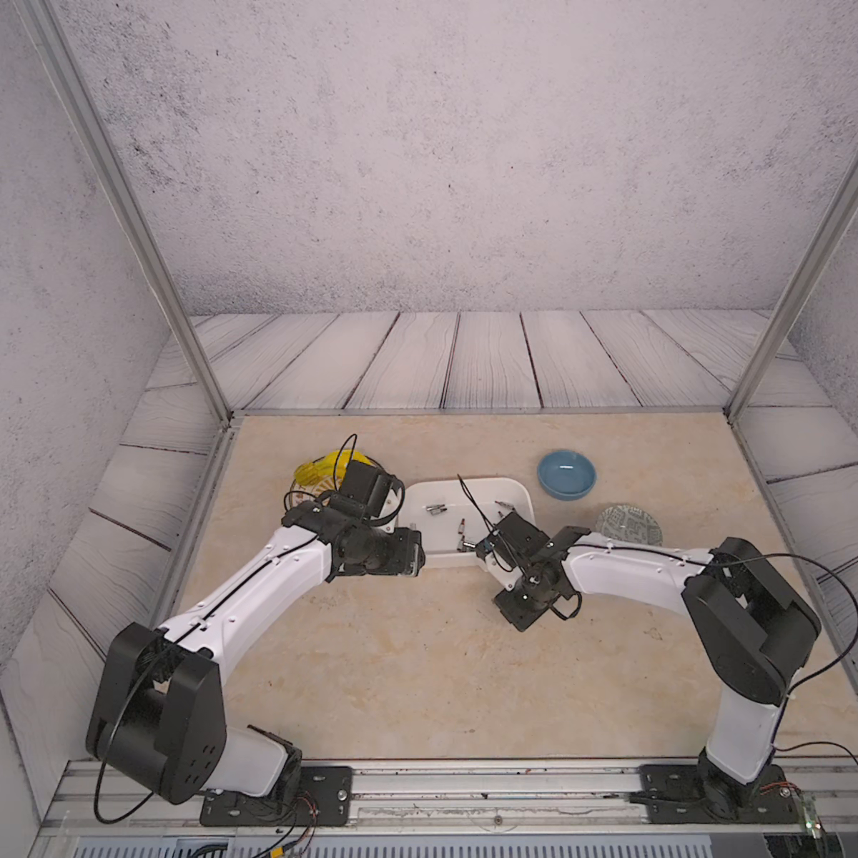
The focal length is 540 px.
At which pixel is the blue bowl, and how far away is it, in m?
(568, 476), 1.092 m
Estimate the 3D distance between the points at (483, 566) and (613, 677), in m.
0.267
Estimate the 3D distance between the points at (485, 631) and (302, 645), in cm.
30.2
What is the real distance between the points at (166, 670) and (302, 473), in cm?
62.0
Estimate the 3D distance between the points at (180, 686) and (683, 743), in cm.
71.3
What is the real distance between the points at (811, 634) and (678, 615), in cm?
11.6
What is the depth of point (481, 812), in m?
0.734
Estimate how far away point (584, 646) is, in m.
0.887
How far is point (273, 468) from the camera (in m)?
1.136
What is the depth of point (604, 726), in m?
0.810
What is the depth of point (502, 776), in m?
0.772
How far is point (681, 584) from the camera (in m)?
0.520
